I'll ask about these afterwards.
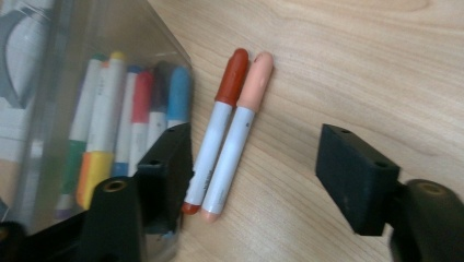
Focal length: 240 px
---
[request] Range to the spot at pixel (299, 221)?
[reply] About 6.5 inches from the camera.
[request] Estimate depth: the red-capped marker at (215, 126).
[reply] Around 7.3 inches.
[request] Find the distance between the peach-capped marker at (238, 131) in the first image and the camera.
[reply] It's roughly 7.0 inches from the lens.
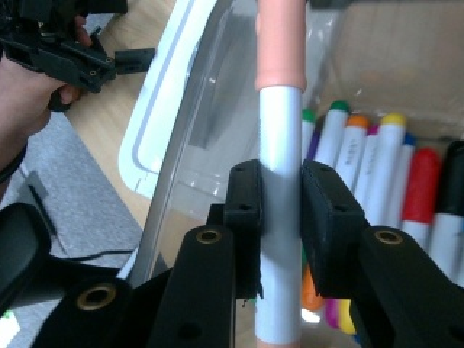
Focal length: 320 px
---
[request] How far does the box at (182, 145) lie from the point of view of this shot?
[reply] Maybe 5.5 inches.
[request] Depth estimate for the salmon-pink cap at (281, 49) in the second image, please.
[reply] About 3.7 inches.
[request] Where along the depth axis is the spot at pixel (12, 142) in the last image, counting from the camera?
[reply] About 13.8 inches.
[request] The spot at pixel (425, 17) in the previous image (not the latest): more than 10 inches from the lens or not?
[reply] no
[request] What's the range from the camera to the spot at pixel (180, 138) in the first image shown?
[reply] About 3.5 inches from the camera.
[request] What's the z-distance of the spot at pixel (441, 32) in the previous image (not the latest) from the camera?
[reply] Approximately 6.2 inches.
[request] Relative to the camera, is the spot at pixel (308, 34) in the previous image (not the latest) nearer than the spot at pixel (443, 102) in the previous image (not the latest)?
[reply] no
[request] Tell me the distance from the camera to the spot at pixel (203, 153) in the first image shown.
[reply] Around 7.3 inches.
